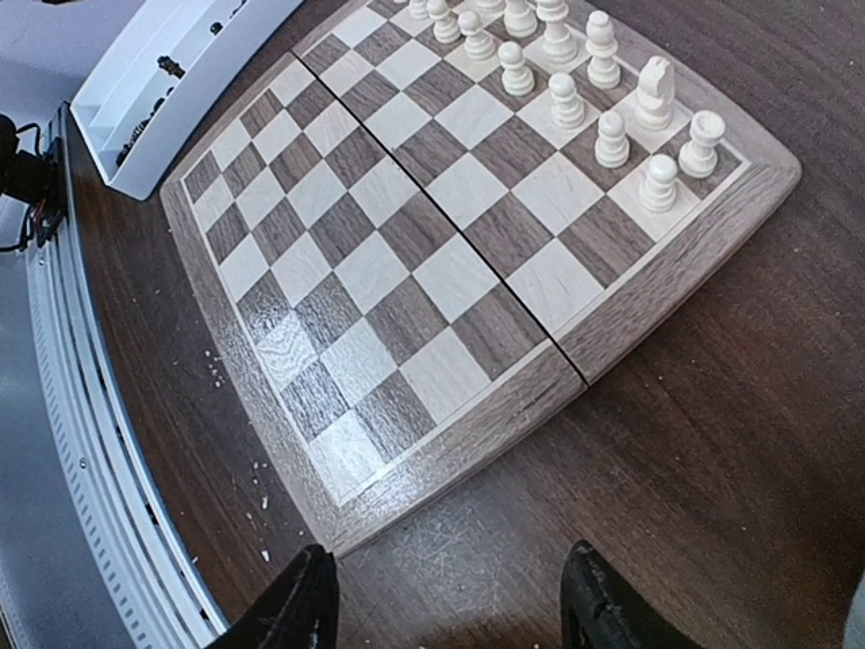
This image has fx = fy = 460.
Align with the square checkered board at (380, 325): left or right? Left!
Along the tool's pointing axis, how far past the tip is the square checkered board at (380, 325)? 0.125 m more.
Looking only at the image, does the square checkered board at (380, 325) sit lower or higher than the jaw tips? In the image, the square checkered board at (380, 325) appears higher than the jaw tips.
